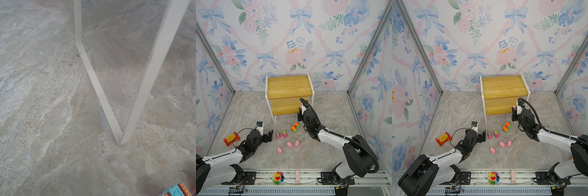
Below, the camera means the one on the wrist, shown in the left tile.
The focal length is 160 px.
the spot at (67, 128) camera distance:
20.4 centimetres
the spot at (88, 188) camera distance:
16.2 centimetres
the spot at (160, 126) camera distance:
21.8 centimetres
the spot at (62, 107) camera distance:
22.4 centimetres
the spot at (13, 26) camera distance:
33.6 centimetres
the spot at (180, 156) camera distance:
19.3 centimetres
